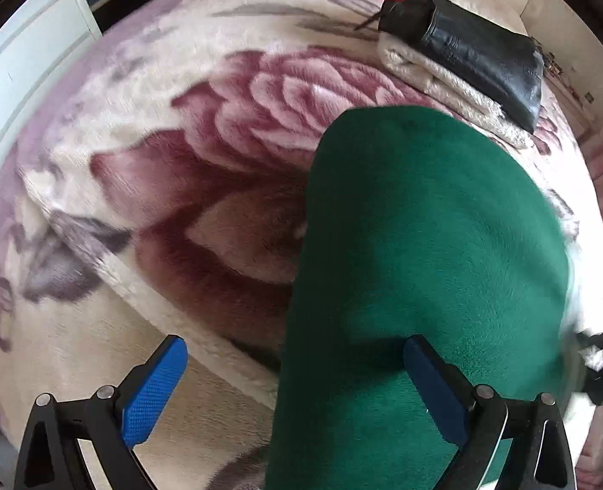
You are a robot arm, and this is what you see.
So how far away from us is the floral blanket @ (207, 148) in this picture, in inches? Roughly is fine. About 10 in from the camera.
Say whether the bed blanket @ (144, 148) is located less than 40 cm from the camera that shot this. yes
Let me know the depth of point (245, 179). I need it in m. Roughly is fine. It's 0.23 m away.
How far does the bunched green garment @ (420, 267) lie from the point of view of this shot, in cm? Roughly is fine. Somewhere near 12 cm.
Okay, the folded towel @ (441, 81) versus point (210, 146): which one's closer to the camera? Point (210, 146), it seems.
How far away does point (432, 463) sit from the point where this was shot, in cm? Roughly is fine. Roughly 9 cm.
